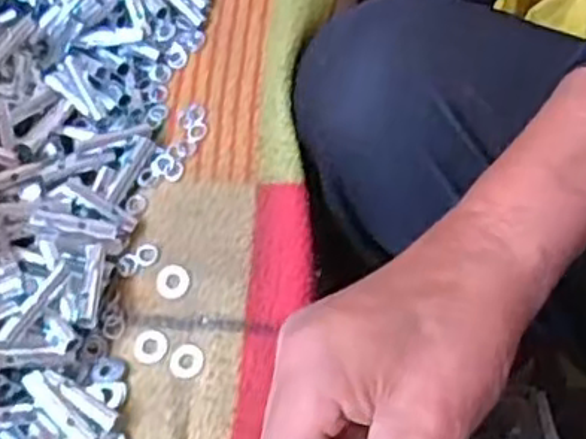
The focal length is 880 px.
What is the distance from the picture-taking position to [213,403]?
0.431 metres

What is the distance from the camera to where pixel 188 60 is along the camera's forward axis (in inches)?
20.72

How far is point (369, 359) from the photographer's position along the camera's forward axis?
320mm

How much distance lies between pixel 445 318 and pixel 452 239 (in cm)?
3.3

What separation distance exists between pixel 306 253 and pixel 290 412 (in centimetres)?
15.0

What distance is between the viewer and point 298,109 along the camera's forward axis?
0.482 m

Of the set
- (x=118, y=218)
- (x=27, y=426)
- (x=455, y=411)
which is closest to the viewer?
(x=455, y=411)

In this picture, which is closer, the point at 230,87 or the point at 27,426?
the point at 27,426

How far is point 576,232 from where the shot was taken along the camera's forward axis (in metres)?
0.334

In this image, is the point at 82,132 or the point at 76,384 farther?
the point at 82,132

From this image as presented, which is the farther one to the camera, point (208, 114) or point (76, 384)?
point (208, 114)

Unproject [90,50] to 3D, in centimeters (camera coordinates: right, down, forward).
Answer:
(-12.0, -10.0, 51.8)

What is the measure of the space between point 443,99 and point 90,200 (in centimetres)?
19.5

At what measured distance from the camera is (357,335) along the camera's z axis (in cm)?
32.2

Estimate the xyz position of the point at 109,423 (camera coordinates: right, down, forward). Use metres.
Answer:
(-0.088, 0.097, 0.432)

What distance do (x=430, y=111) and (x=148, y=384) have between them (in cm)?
19.7

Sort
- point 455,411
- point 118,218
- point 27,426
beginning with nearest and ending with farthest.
1. point 455,411
2. point 27,426
3. point 118,218

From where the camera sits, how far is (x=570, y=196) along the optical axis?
334 mm

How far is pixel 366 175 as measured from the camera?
461mm

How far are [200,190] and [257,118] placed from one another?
0.170 feet

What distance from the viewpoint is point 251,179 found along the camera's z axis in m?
0.486

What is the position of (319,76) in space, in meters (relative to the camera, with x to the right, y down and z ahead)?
(0.014, -0.075, 0.462)

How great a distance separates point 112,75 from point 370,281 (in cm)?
24.4
